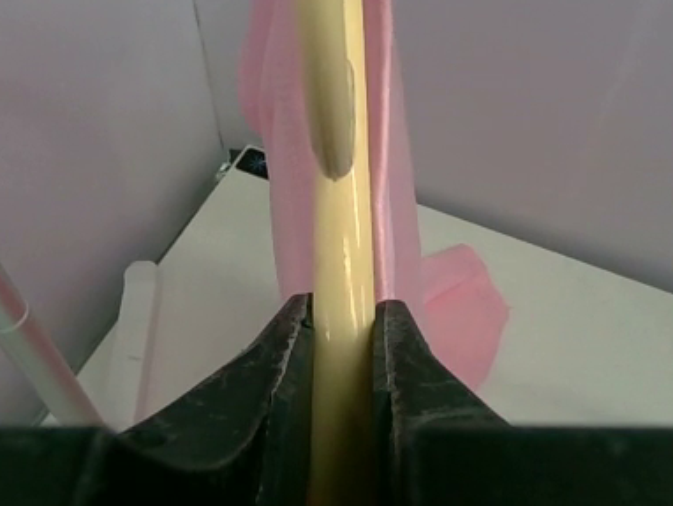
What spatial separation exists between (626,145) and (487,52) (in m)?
0.14

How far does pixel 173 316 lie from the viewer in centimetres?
65.7

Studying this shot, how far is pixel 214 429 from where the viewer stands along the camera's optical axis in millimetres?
81

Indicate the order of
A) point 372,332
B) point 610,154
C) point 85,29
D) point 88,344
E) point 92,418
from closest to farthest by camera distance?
point 372,332 < point 92,418 < point 85,29 < point 610,154 < point 88,344

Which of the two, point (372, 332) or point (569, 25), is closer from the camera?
point (372, 332)

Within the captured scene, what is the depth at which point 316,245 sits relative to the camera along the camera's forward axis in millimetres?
136

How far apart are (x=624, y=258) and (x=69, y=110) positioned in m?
0.53

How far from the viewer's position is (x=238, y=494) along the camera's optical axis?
0.06 m

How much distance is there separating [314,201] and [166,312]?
0.55m

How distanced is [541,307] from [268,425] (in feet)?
2.02

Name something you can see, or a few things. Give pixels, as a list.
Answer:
- pale tan wooden hanger (337, 247)

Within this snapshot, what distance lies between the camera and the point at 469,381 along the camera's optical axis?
2.024 feet

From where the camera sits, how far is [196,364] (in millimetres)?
629

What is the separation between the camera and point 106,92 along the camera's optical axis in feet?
1.89

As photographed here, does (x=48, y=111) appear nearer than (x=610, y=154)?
Yes

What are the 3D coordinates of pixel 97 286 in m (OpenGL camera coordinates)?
(-0.224, -0.031, -0.664)

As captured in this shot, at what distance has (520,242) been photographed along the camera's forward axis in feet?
2.31

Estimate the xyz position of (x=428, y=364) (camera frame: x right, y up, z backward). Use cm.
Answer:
(1.4, -1.7, -10.4)
